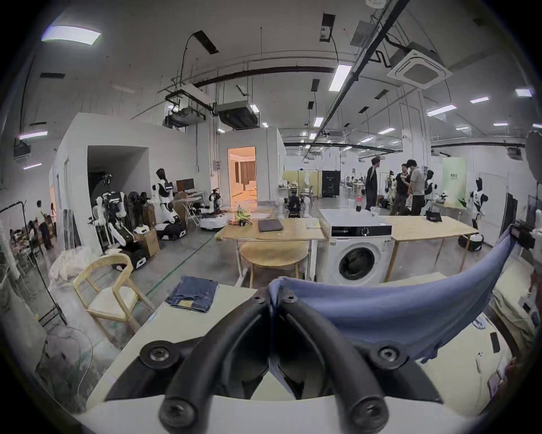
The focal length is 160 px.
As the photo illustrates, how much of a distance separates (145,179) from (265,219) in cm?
412.6

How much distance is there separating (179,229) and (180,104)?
4.002 metres

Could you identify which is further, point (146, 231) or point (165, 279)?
point (146, 231)

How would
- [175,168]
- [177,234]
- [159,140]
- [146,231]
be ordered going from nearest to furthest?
[146,231]
[177,234]
[159,140]
[175,168]

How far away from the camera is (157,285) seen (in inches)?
62.76

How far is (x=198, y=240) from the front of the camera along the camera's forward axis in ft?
10.185

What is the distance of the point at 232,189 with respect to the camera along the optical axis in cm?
651.0

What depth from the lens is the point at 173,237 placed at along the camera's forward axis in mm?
3027

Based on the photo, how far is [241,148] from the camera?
5940 mm

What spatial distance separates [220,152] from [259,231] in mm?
5569

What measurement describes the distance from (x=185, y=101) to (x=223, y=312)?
18.856 ft

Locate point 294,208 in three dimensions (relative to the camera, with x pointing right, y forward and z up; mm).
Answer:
(370, 2605, 148)

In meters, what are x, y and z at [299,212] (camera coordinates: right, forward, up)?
(0.470, 2.614, 0.089)

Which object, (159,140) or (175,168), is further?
(175,168)

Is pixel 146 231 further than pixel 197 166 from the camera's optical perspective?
No

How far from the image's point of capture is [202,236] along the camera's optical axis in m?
3.348

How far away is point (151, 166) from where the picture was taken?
357.2cm

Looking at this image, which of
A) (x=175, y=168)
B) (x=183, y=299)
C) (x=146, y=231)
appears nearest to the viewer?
(x=183, y=299)

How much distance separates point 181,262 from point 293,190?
215.6 centimetres

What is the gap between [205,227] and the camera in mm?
3562

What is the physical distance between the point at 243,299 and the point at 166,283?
149.8 centimetres

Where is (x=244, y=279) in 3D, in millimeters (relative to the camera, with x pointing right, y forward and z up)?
(-315, 1785, -731)

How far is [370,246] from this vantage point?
3.876 feet
